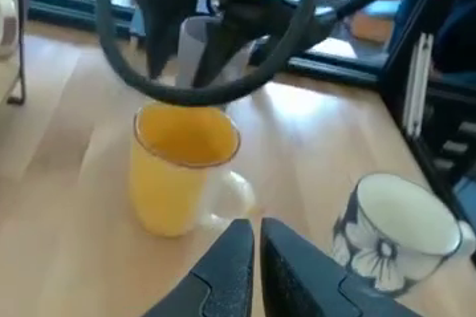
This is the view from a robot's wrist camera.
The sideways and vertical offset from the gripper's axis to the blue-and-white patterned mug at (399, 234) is 12.9 cm to the right and 10.7 cm down.
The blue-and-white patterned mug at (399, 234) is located 25.0 cm from the end effector's fingertips.
